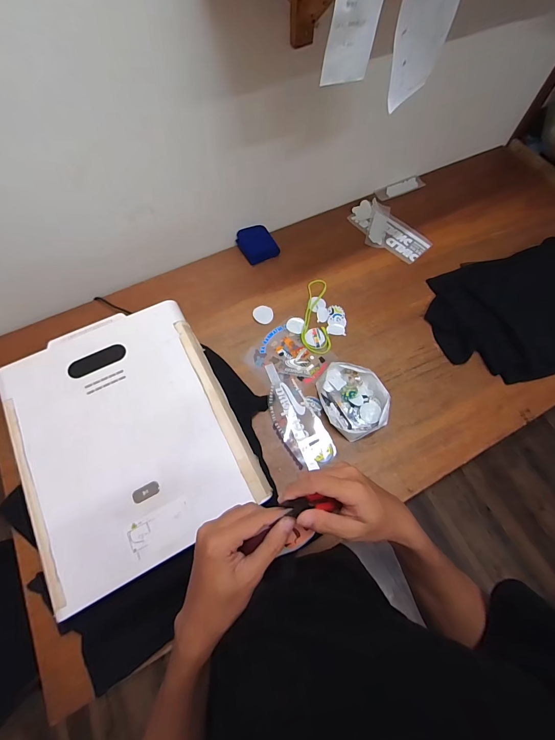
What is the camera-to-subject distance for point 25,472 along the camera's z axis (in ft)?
1.955

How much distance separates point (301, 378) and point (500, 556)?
1331 millimetres

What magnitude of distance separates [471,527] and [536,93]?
1743 mm

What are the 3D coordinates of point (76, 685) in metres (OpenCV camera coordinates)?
(-0.381, 0.597, 0.600)

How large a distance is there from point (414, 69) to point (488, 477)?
1.644m

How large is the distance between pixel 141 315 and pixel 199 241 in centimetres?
40.1

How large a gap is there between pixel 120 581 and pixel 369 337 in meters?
0.807

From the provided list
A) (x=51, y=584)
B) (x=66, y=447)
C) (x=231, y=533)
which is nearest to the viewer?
(x=231, y=533)

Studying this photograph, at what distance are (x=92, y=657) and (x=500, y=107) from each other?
6.421ft

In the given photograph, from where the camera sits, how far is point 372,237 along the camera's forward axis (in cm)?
107.6

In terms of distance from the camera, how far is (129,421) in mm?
643

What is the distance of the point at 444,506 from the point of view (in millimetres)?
1486

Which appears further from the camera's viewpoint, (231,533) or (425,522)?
(425,522)

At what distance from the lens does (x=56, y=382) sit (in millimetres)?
657

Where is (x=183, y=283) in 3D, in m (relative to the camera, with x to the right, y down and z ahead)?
(-0.301, -0.275, 1.012)

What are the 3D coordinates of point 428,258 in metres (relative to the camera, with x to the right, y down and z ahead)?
(0.492, -0.362, 1.031)

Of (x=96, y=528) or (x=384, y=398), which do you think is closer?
(x=96, y=528)

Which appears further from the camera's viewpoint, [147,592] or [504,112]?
[504,112]

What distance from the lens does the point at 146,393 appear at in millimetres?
664

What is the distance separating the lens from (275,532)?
30.0 centimetres

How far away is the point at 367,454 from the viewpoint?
31.37 inches

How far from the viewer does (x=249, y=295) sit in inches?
38.20

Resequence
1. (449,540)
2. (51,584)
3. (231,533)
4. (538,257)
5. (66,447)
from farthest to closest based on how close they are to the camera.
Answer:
(449,540), (538,257), (66,447), (51,584), (231,533)
